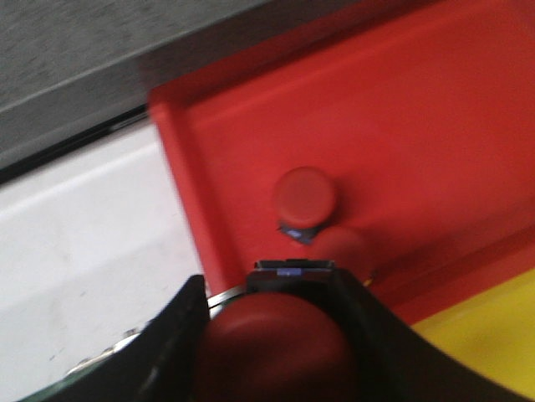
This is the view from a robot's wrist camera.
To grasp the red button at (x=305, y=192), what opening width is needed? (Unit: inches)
1.5

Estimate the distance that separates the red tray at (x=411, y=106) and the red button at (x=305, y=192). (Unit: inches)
5.7

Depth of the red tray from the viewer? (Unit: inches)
13.2

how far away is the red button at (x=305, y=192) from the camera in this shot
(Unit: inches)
9.9

